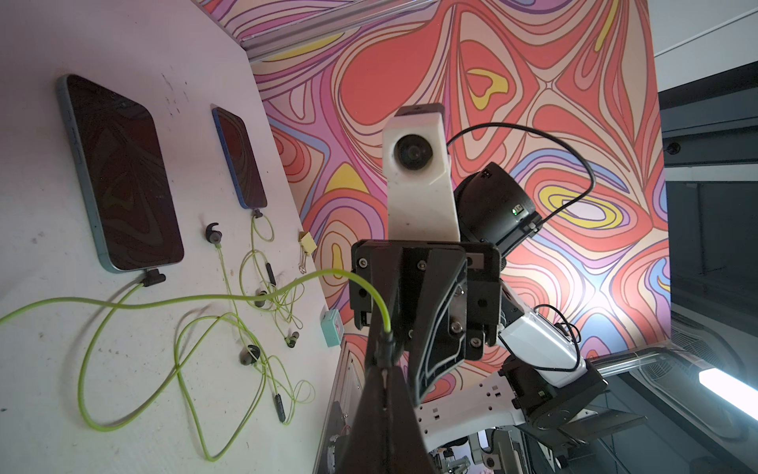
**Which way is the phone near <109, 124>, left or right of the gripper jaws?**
left

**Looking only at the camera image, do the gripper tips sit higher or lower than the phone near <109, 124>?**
lower

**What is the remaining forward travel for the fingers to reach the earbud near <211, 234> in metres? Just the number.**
0.213

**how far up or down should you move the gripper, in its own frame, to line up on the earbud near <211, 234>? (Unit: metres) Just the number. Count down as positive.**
0.053

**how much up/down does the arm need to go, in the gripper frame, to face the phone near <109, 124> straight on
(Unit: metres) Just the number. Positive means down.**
-0.064

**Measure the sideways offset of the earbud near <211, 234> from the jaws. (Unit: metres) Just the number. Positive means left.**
0.196

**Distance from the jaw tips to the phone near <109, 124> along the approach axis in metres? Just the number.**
0.174

